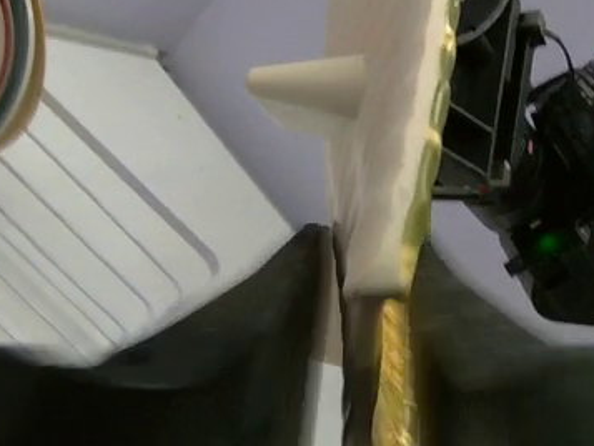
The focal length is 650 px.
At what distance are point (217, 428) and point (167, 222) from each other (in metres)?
0.679

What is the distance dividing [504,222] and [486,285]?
1.740 ft

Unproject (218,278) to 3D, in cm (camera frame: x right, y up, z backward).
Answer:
(-8.1, -5.8, -72.0)

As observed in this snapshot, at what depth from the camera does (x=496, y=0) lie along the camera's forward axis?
0.286 metres

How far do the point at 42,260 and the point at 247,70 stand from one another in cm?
53.7

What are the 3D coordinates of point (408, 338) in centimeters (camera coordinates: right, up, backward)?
(1.6, -1.6, -9.1)

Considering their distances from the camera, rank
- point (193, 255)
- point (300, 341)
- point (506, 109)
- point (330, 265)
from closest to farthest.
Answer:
1. point (300, 341)
2. point (330, 265)
3. point (506, 109)
4. point (193, 255)

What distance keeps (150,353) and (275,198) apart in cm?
92.3

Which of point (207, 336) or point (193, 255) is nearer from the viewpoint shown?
point (207, 336)

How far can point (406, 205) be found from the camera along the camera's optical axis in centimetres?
11.1

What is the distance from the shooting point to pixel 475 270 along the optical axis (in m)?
0.870

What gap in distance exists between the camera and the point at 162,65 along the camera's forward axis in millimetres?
1080

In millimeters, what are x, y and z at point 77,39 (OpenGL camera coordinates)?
(-289, 244, -883)

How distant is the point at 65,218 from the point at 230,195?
0.934ft

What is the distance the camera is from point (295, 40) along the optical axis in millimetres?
968

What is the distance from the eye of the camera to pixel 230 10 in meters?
1.014

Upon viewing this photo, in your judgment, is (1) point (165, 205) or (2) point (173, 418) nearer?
(2) point (173, 418)

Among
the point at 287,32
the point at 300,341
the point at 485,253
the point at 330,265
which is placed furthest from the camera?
the point at 287,32

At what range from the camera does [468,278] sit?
0.875 m

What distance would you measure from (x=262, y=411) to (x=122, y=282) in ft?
1.817

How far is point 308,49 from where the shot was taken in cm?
95.8

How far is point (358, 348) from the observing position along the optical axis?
112 millimetres

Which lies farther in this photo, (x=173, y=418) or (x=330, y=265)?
(x=330, y=265)
